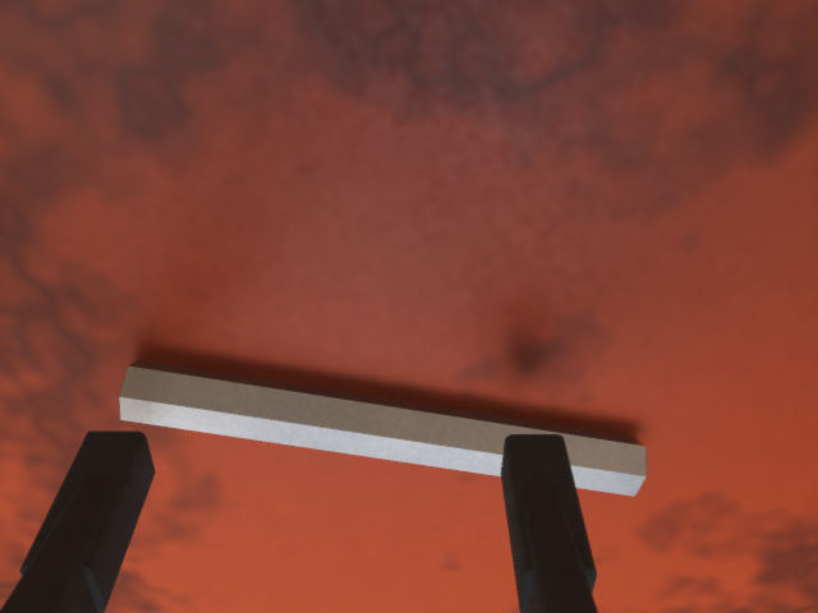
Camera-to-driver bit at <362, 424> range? 0.113 m
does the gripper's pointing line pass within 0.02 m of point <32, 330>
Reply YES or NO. NO
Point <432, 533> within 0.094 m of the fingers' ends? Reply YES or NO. YES
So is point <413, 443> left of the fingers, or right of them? Right
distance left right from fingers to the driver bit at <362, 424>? Right 0.004 m
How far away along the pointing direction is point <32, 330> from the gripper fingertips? 0.016 m
